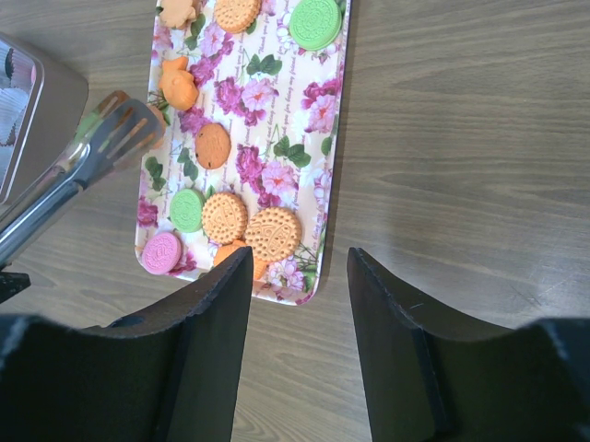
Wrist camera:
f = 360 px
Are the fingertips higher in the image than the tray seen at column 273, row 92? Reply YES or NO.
NO
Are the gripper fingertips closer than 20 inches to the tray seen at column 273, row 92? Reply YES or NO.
YES
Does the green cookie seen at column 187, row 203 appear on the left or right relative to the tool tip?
Left
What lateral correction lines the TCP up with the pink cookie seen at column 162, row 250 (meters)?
Left by 0.137 meters
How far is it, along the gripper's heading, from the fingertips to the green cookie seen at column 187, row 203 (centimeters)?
15.9 centimeters
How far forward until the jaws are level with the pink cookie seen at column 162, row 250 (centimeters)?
12.7 centimeters
